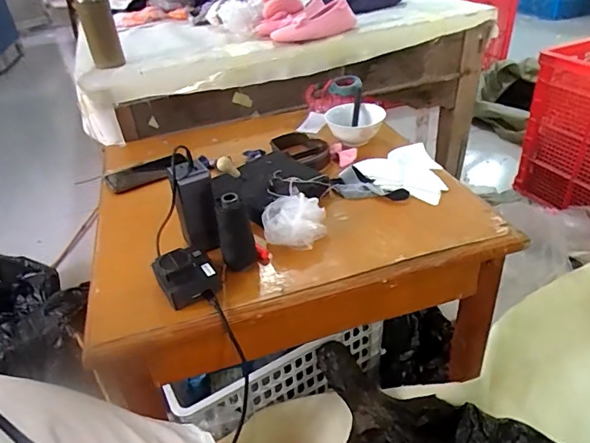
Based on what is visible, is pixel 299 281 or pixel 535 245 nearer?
pixel 299 281

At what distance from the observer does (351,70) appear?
116.7 cm

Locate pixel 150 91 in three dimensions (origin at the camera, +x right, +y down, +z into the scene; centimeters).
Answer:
(-32.7, -29.2, 103.1)

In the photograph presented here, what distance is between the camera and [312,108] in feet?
3.56

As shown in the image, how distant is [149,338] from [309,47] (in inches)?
31.10

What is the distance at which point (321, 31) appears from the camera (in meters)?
1.08

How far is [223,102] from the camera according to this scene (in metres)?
1.11

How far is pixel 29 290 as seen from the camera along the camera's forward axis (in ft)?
4.62

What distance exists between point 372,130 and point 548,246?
694mm

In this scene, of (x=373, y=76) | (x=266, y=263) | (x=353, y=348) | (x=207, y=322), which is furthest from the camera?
(x=373, y=76)

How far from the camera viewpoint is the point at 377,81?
1.21 metres

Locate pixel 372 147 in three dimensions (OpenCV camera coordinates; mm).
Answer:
(159, -153, 944)

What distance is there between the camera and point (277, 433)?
0.92 metres

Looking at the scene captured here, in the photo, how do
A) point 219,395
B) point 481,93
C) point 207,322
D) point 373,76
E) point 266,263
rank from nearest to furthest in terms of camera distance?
point 207,322 < point 266,263 < point 219,395 < point 373,76 < point 481,93

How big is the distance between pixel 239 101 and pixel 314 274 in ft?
2.08

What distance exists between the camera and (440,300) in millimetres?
705

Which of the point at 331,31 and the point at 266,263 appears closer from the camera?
the point at 266,263

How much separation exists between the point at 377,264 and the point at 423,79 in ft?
2.57

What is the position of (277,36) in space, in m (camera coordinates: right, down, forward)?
(-0.042, -0.433, 1.074)

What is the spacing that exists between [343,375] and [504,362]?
0.42 metres

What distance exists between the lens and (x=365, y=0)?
132.8 cm

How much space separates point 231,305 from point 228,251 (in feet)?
0.27
